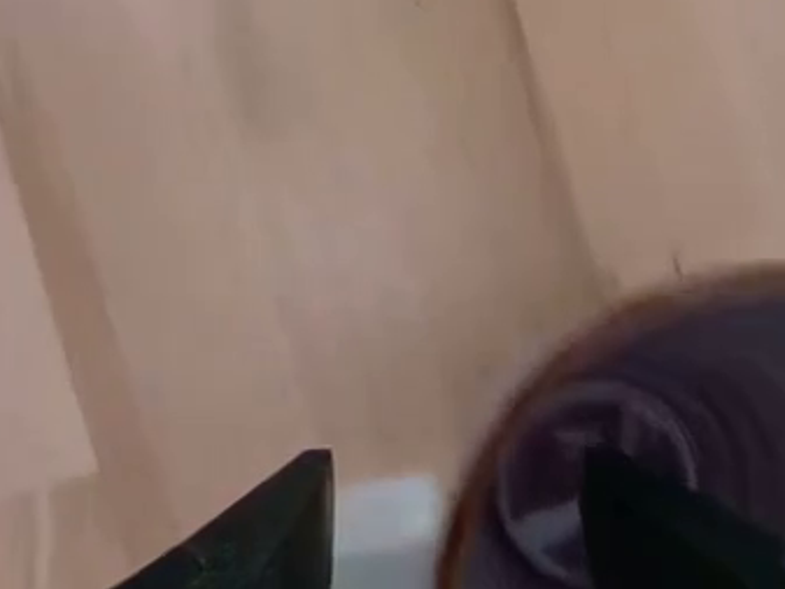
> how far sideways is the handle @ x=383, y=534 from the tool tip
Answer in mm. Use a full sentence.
Centering the tool tip on the handle @ x=383, y=534 calls for a sideways translation of 14mm to the left.
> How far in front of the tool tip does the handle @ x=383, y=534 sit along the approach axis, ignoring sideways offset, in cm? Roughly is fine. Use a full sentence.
The gripper's remaining advance to be level with the handle @ x=383, y=534 is 7cm.
